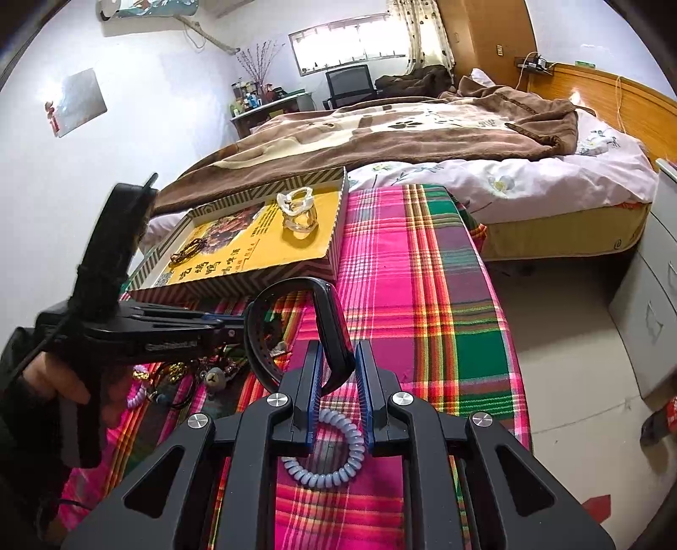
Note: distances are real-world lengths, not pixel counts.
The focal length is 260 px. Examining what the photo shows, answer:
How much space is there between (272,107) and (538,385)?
110.90 inches

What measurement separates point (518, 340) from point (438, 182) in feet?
1.680

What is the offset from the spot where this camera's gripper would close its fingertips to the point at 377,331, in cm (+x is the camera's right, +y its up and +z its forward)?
(3.1, 0.0, 6.7)

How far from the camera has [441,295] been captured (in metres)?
0.204

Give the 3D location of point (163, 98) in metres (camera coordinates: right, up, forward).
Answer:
(-1.283, 1.388, 1.240)

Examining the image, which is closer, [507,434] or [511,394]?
[507,434]

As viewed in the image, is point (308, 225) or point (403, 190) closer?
point (308, 225)

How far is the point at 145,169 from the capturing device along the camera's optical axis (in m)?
1.250

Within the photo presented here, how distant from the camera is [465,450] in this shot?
61 millimetres

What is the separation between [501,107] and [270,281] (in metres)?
1.458

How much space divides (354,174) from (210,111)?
211.5cm

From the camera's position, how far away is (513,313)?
26.70 inches

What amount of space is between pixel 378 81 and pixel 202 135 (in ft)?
5.204

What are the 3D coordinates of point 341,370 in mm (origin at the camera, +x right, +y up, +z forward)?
(2, -38, 111)

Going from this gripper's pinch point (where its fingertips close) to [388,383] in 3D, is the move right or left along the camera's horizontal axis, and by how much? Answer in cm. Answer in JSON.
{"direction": "right", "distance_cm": 1.8}

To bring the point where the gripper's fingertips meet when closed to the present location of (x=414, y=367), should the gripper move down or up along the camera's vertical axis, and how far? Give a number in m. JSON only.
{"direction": "down", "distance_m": 0.021}

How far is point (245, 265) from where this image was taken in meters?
0.305

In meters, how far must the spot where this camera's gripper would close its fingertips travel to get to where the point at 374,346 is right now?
0.066

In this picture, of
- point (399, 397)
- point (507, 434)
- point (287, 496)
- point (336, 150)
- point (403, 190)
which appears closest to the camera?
point (507, 434)

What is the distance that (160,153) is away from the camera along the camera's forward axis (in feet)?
4.420

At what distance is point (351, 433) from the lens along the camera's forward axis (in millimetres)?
138

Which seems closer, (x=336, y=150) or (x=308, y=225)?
(x=308, y=225)

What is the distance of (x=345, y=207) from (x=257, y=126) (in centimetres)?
253.6

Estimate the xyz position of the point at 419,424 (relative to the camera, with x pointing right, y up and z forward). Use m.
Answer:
(0.025, -0.042, 0.066)

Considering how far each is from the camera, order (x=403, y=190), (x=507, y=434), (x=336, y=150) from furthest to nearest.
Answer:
(x=336, y=150)
(x=403, y=190)
(x=507, y=434)

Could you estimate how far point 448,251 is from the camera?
239 millimetres

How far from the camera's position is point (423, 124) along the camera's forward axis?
82.9 cm
